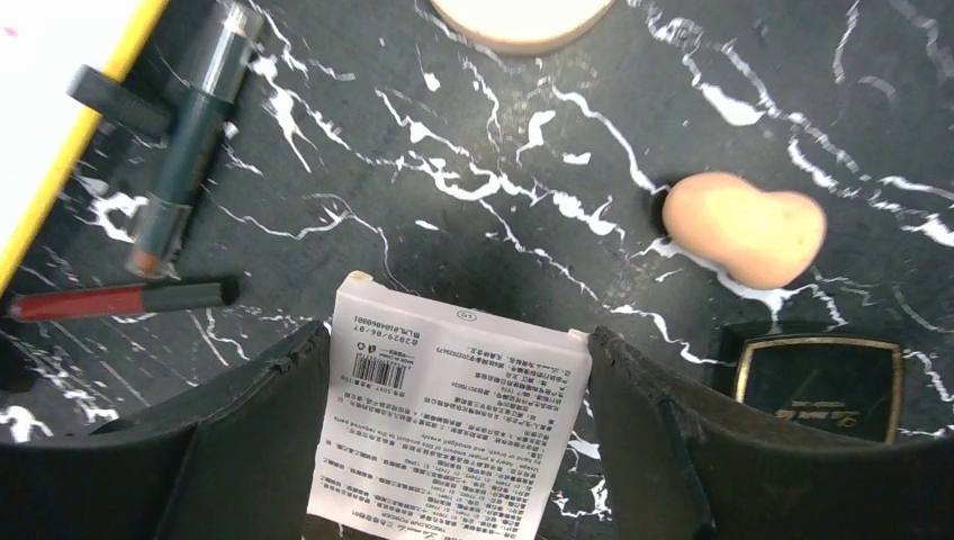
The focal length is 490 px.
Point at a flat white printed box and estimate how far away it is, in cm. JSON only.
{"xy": [449, 417], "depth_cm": 14.3}
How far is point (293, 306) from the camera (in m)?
0.223
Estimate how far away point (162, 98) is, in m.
0.210
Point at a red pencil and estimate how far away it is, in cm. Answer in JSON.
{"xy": [118, 299], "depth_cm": 21.6}
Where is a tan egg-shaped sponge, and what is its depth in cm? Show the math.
Position in the image: (744, 228)
Edges: (725, 273), (754, 186)
Apparent span = sqrt((754 - 725)^2 + (273 - 186)^2) = 92 px
Physical span ≈ 3.4 cm
Distance = focal length * physical span / apparent span = 490 * 3.4 / 92 = 18.1 cm
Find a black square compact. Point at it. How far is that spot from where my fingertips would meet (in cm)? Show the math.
Where the fingertips would meet: at (460, 332), depth ≈ 14.9 cm
Black square compact: at (819, 384), depth ≈ 19.3 cm
Ahead = object depth - fingertip depth = 19.3 - 14.9 = 4.4 cm
Right of the fingertips ≈ 14.4 cm
Down from the fingertips ≈ 2.6 cm
Total distance = sqrt(ahead^2 + right^2 + down^2) = sqrt(4.4^2 + 14.4^2 + 2.6^2) = 15.3 cm
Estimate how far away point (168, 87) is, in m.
0.208
